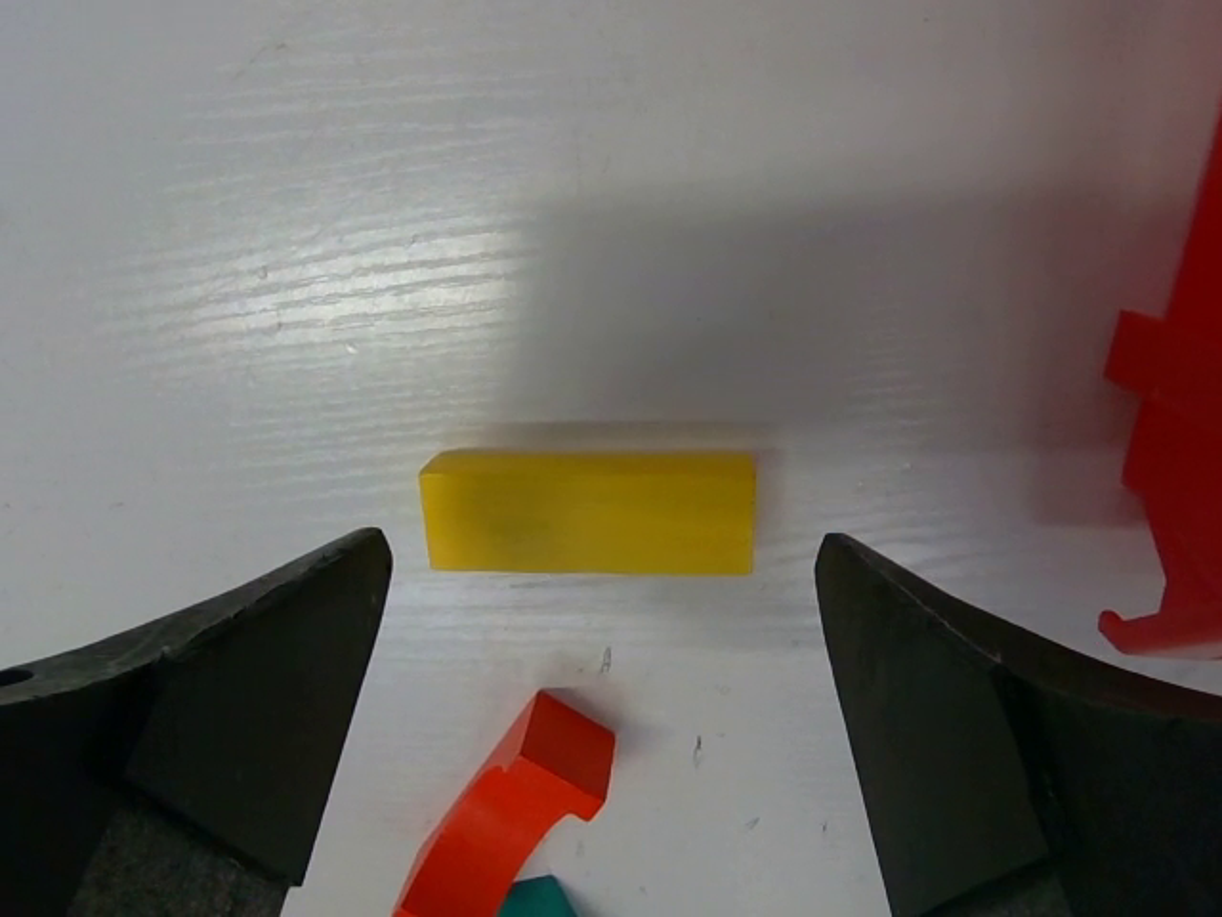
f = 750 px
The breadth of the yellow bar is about 2.7 centimetres.
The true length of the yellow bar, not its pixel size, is 7.4 centimetres.
